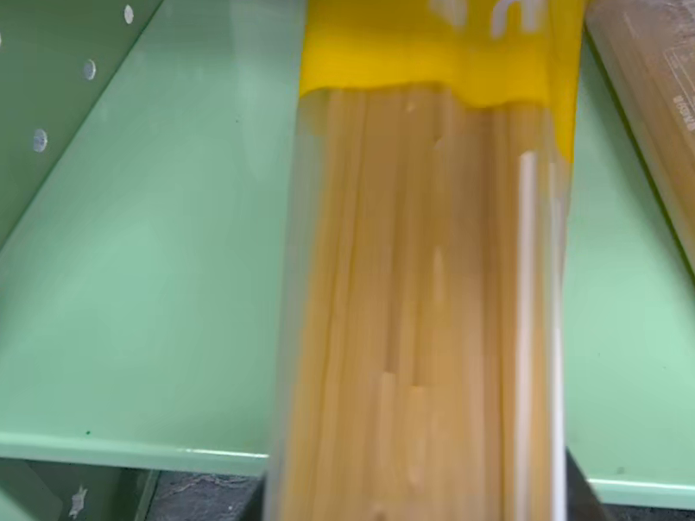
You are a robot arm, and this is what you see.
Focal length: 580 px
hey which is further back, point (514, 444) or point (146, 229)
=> point (146, 229)
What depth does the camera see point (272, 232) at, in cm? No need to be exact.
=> 16
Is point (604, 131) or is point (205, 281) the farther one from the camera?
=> point (604, 131)
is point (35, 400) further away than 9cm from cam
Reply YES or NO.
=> YES
